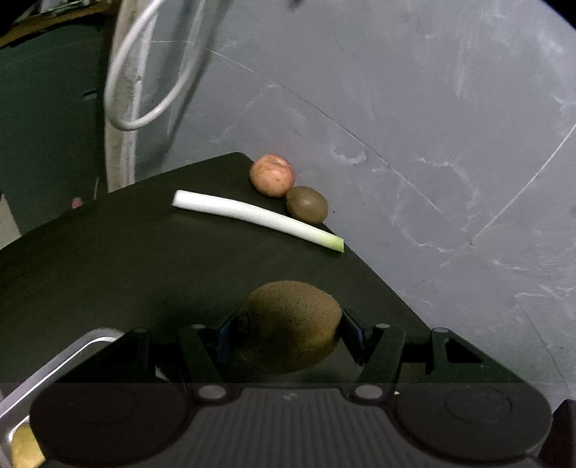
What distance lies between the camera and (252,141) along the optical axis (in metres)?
0.434

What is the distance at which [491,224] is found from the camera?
268 mm

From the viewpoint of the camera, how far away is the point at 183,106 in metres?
0.495

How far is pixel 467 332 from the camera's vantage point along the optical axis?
0.345 metres

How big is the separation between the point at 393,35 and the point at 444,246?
28.6cm

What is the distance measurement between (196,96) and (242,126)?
15.2cm

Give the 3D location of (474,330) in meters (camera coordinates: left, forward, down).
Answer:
(-0.287, 0.335, 0.127)

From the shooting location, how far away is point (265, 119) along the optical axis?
1.309 ft

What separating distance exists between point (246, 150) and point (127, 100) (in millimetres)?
300

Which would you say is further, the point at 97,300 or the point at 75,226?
the point at 75,226

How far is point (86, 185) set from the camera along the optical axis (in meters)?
0.818

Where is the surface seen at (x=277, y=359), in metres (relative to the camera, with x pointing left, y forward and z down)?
(0.008, 0.128, 0.056)

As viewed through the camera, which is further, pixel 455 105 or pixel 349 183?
pixel 349 183

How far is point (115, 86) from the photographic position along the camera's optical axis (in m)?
0.271

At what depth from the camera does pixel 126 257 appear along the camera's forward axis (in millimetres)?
237

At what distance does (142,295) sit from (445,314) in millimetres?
409

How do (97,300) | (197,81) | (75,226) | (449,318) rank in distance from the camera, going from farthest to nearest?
(197,81) > (449,318) > (75,226) > (97,300)

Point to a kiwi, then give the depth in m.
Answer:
(290, 326), 0.127 m
